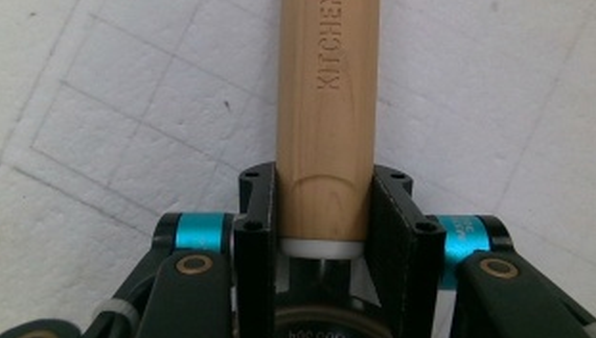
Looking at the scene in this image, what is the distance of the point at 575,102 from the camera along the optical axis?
0.361 feet

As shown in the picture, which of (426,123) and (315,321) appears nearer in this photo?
(315,321)

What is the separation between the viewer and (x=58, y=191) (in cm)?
10.4

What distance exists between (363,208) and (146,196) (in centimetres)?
5.7

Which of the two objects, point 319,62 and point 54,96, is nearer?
point 319,62

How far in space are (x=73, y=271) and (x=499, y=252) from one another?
0.321 ft

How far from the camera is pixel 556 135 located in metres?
0.109

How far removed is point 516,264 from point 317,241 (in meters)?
0.034

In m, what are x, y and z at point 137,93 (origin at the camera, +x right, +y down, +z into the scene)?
(-0.042, -0.020, 0.107)

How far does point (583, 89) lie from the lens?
110mm

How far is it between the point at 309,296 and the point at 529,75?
82mm

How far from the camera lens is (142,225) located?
0.104 meters

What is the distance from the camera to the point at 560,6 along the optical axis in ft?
0.368

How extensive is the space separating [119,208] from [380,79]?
7.5 centimetres

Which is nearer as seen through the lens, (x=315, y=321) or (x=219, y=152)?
(x=315, y=321)

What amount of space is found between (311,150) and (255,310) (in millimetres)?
31

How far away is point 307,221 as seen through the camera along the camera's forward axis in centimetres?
7.9

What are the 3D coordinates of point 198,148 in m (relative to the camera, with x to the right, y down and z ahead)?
(-0.026, -0.005, 0.106)

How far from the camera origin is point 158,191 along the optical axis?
0.345ft

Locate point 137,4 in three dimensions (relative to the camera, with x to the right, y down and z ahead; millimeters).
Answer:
(-43, -44, 109)

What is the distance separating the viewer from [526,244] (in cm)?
10.7
